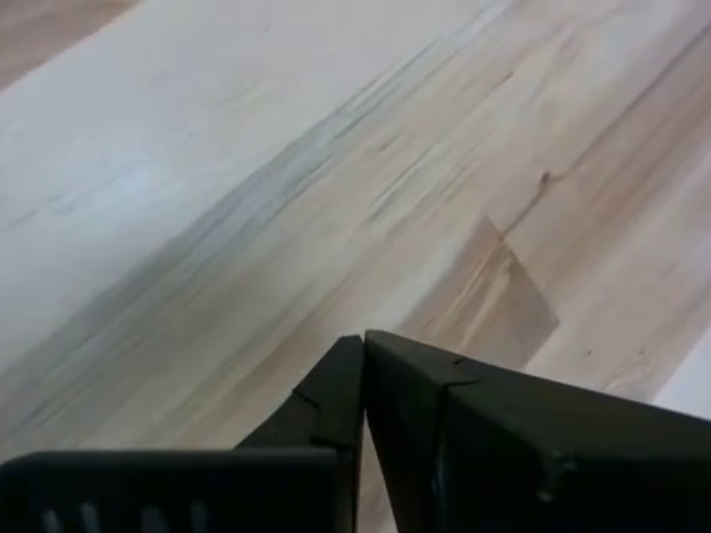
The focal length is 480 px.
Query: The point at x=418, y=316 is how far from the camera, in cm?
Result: ~12.7 centimetres
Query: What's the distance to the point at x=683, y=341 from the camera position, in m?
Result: ~0.173 metres
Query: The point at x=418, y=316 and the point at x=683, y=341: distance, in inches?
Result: ~4.2 inches
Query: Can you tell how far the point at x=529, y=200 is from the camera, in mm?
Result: ~145 millimetres
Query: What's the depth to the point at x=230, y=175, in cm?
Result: ~10.6 centimetres
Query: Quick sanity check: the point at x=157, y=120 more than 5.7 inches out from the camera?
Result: No
